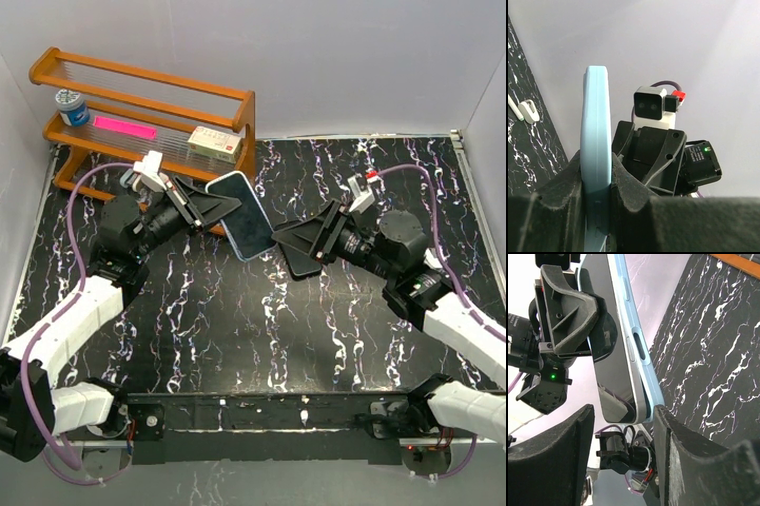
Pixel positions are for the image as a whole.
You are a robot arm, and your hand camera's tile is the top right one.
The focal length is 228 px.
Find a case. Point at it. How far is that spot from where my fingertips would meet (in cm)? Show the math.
Where the fingertips would meet: pixel (596, 155), depth ≈ 14.9 cm
Case: pixel (595, 120), depth ≈ 10.3 cm
Forward = object depth − fingertip depth = 10.3 − 14.9 = -4.6 cm
Right of the fingertips ≈ 0.0 cm
Down from the fingertips ≈ -2.1 cm
Straight-line distance = √(forward² + right² + down²) = √((-4.6)² + 0.0² + (-2.1)²) = 5.1 cm
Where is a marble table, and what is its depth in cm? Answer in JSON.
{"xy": [513, 152], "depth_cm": 53.7}
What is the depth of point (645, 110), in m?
0.321
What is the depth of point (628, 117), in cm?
76.5
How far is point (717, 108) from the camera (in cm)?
70.0
